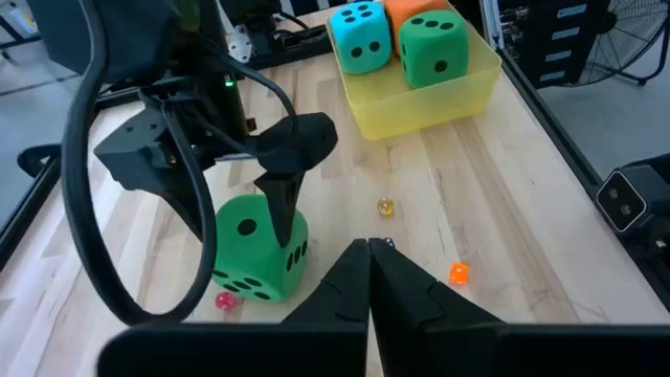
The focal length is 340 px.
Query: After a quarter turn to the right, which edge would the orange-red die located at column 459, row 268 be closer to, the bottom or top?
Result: bottom
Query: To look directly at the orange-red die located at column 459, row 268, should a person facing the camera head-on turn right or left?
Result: left
